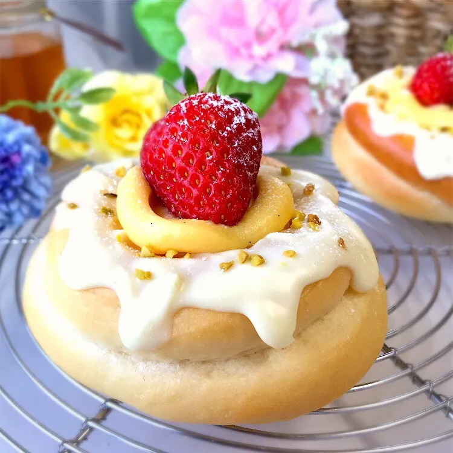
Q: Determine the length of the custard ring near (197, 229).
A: Approximately 47 millimetres.
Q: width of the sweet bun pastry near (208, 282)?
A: Approximately 96 millimetres.
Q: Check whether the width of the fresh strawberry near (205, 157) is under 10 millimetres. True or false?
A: False.
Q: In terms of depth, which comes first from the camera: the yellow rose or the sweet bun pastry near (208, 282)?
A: The sweet bun pastry.
